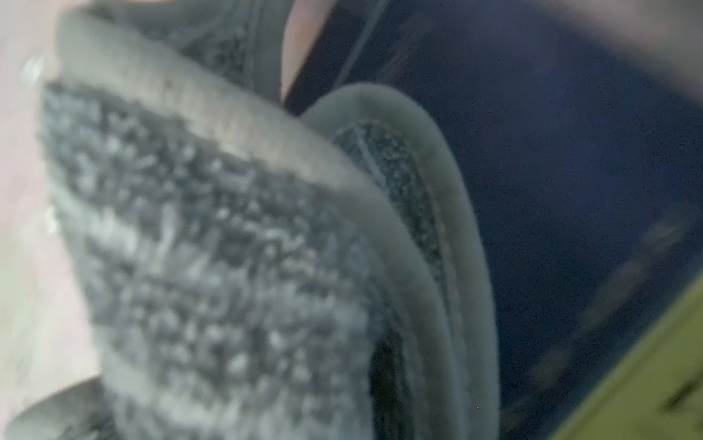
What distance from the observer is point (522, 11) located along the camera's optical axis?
0.087m

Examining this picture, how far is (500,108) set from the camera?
9.1 cm

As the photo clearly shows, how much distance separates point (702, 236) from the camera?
93 mm

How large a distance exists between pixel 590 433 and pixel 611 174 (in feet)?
0.182

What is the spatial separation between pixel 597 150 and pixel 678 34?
2.6 cm

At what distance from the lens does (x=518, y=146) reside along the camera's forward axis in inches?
3.62

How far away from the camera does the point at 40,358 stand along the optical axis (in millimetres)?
115

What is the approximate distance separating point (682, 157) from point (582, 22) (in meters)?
0.033

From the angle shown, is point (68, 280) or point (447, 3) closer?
point (447, 3)

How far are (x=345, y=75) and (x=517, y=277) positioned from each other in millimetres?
58

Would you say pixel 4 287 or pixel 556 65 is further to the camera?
pixel 4 287

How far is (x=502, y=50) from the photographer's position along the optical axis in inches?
3.49

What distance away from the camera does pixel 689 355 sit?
0.098 meters

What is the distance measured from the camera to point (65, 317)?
111 millimetres

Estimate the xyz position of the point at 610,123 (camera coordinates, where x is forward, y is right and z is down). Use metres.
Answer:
(0.090, 0.053, -0.019)

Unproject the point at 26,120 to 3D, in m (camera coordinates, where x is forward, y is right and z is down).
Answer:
(0.099, -0.094, -0.026)
